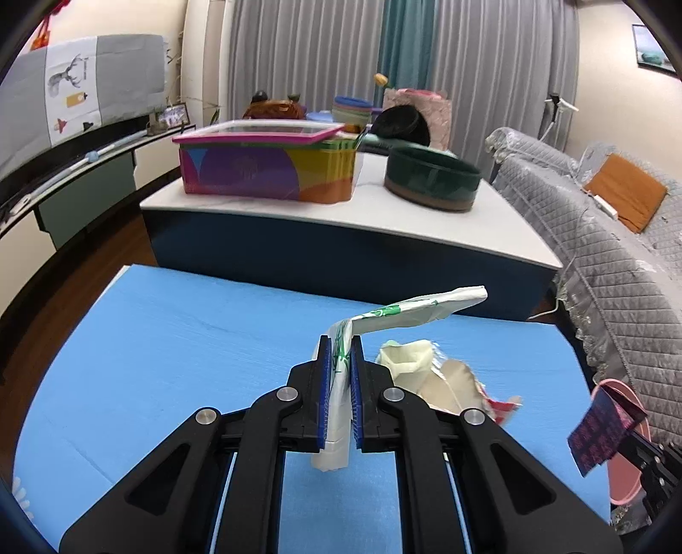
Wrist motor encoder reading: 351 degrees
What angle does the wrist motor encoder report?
The wrist motor encoder reports 351 degrees.
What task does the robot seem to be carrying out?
It seems to be picking up crumpled wrappers and other litter from a table.
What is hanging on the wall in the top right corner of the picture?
A framed picture
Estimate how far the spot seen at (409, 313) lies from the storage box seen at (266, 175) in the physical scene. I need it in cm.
Approx. 24.3 cm
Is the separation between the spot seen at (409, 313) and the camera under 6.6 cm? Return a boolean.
False
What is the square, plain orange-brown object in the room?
It is a cushion.
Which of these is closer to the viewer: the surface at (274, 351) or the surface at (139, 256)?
The surface at (274, 351)
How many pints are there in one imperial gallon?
Eight pints
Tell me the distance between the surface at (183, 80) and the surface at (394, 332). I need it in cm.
Approx. 203.2 cm
